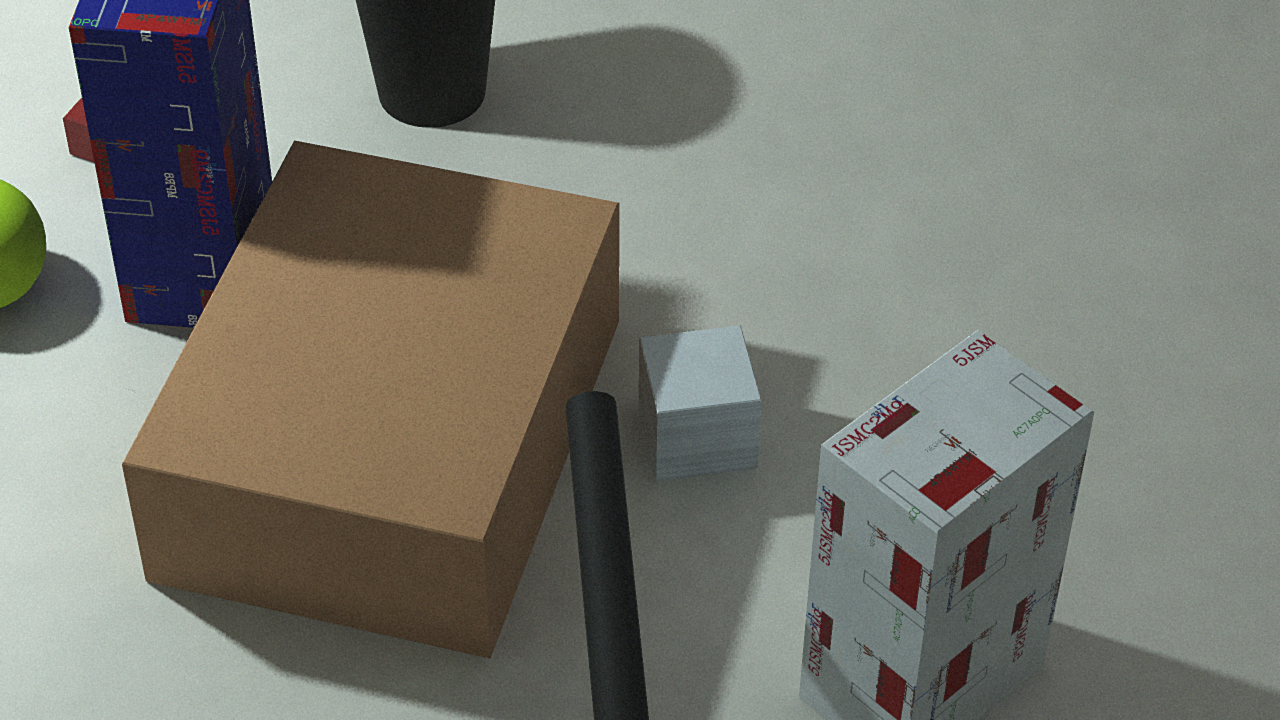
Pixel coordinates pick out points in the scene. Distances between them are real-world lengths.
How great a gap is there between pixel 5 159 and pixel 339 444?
352mm

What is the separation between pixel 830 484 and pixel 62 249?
19.40 inches

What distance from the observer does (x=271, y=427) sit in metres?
1.173

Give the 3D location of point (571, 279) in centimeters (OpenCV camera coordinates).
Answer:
(-3.2, -3.7, 123.7)

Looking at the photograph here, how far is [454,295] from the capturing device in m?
1.230

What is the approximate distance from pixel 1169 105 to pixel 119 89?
57.7 cm

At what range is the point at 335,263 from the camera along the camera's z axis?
1.243 m

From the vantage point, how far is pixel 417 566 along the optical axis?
3.790 feet

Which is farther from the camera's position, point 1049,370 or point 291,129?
point 291,129

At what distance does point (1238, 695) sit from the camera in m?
1.181

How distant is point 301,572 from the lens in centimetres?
118.1

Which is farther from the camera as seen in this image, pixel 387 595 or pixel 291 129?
pixel 291 129

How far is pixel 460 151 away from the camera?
1.421 m

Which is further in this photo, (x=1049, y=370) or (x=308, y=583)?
(x=1049, y=370)

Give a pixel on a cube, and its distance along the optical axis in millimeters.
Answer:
[699,402], 1232 millimeters

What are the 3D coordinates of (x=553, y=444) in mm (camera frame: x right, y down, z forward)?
(-40, 39, 1234)

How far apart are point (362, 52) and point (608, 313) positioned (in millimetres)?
266

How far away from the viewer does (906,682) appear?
43.29 inches
